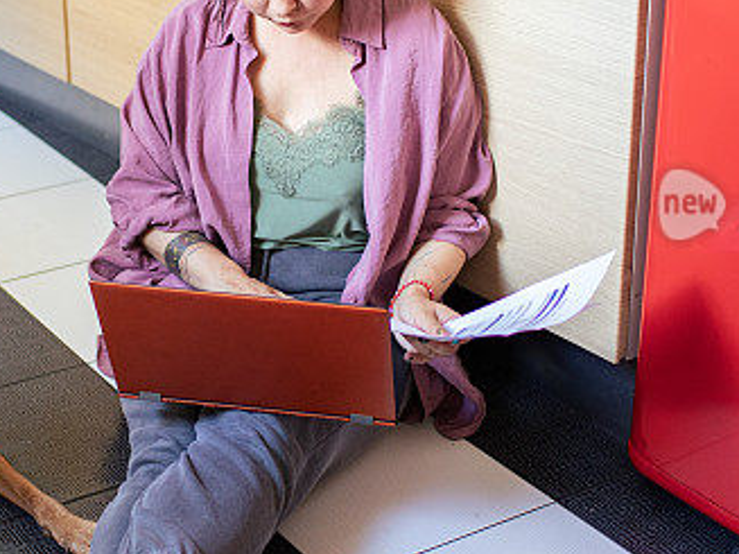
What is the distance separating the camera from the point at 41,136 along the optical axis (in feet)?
10.4

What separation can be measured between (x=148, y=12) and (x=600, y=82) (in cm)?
107

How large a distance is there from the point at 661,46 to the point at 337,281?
20.1 inches

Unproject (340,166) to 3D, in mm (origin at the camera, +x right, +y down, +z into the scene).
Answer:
(-37, -140, 2041)

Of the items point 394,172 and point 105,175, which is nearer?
point 394,172

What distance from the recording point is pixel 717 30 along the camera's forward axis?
1.73 m

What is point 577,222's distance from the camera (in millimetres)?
2010

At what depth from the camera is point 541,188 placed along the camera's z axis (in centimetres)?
205

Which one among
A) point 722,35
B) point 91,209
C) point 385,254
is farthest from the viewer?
point 91,209

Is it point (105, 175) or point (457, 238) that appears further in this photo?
point (105, 175)

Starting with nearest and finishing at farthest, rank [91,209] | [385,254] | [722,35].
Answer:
[722,35]
[385,254]
[91,209]

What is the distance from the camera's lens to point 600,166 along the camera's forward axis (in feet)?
6.40

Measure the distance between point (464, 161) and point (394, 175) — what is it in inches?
5.1

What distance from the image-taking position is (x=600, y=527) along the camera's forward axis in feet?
6.48

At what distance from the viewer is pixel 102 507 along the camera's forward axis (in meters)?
2.01

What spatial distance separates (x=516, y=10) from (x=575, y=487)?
23.6 inches

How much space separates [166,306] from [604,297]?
558 millimetres

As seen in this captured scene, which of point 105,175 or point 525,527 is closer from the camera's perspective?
point 525,527

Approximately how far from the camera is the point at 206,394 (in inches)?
76.4

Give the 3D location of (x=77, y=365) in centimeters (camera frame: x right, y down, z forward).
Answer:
(-42, 13, 233)

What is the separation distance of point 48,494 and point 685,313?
813 millimetres

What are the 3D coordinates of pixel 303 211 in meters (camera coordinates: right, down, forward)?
(-0.08, -0.08, 2.07)

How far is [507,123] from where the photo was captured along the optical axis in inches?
81.1
